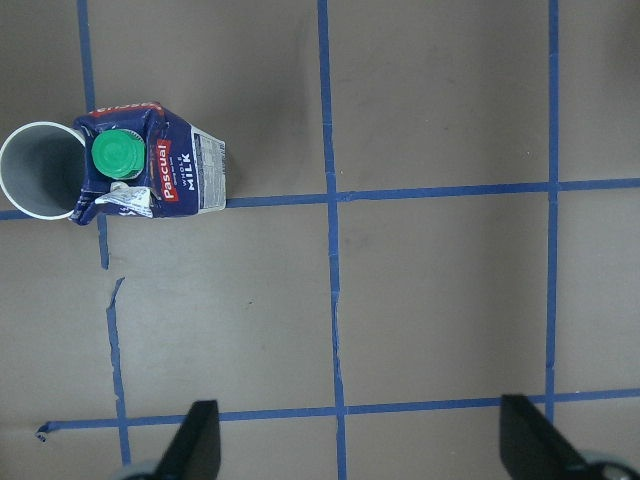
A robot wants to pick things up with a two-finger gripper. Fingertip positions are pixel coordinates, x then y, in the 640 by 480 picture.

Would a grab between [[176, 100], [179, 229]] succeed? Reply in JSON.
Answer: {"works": false, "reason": "slips"}

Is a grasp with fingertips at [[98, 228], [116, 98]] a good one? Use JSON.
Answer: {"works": true}

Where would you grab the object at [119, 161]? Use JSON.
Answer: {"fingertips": [[117, 231], [123, 99]]}

